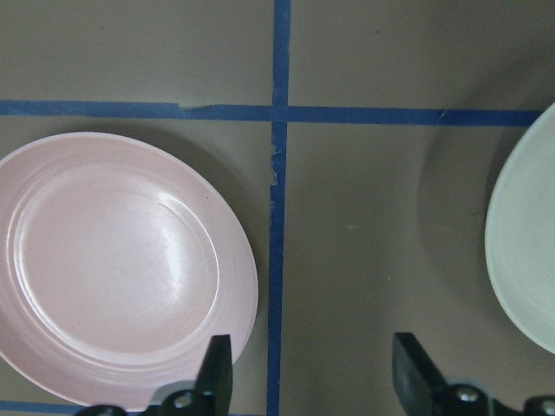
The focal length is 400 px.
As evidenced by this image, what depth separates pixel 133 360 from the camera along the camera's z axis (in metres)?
0.306

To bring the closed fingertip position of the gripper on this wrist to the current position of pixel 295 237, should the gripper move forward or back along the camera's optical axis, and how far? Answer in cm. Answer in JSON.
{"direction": "forward", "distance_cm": 11.8}

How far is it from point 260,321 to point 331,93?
16.9 cm

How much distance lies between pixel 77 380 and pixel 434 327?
0.880 ft

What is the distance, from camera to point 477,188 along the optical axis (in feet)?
0.859

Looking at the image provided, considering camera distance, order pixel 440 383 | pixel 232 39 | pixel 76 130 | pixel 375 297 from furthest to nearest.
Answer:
1. pixel 375 297
2. pixel 76 130
3. pixel 232 39
4. pixel 440 383

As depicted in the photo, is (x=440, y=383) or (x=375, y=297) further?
(x=375, y=297)

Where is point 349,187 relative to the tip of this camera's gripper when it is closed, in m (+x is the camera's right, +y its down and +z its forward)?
(0.034, -0.072, 0.106)

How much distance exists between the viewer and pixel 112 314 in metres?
0.298

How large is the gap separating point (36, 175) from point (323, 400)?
264mm

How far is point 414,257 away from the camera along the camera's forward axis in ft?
0.911

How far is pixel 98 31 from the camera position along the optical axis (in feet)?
0.809

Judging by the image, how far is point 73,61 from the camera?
252 mm

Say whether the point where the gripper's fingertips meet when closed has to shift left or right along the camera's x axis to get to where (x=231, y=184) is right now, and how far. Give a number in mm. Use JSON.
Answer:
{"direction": "left", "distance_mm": 45}

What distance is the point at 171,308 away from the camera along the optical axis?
0.294 meters

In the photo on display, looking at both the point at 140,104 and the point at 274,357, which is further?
the point at 274,357

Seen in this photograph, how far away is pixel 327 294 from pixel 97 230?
16.8 centimetres

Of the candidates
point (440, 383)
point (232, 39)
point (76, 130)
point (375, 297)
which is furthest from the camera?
point (375, 297)

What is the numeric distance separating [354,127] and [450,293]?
0.136 meters

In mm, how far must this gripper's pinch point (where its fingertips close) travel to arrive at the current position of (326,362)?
157

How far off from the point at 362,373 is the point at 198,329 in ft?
0.422

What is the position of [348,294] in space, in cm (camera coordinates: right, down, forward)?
(4.9, 6.1, 28.8)

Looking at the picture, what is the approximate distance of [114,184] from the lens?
269 millimetres

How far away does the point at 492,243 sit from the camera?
0.253 meters

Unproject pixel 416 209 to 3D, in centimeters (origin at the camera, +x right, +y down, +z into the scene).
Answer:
(9.1, 0.0, 26.8)

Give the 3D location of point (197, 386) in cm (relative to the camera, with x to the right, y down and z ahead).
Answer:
(-2.4, 5.1, 11.7)
